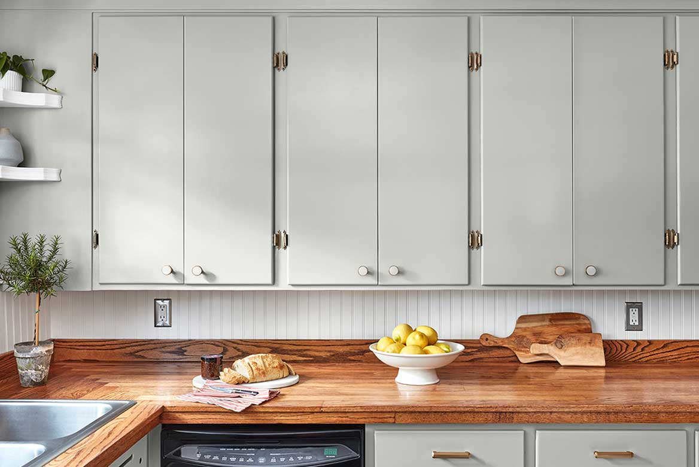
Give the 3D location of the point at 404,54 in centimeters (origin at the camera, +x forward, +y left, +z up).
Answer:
(217, -19, 63)

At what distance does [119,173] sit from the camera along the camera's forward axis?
2.17m

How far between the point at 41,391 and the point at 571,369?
6.17ft

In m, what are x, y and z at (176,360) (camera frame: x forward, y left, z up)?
(2.49, 0.70, -0.51)

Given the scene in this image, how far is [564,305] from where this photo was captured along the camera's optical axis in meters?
2.49

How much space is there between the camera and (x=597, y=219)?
84.7 inches

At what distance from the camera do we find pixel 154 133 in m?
2.17

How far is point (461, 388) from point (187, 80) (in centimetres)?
142

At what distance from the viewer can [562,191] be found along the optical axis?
7.06 feet

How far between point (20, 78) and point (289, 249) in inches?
43.9

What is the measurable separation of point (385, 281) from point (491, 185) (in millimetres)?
505

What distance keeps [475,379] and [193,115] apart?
136 cm

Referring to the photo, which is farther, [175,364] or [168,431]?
[175,364]

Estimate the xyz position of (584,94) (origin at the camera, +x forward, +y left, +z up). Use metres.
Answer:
(2.16, -0.83, 0.49)

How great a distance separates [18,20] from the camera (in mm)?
2174

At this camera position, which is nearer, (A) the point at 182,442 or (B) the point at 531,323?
(A) the point at 182,442

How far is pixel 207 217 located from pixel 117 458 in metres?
0.88

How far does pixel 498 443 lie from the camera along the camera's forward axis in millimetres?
1844

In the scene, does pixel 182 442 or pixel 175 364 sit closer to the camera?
pixel 182 442

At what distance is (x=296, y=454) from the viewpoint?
72.2 inches

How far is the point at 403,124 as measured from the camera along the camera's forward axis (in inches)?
85.0
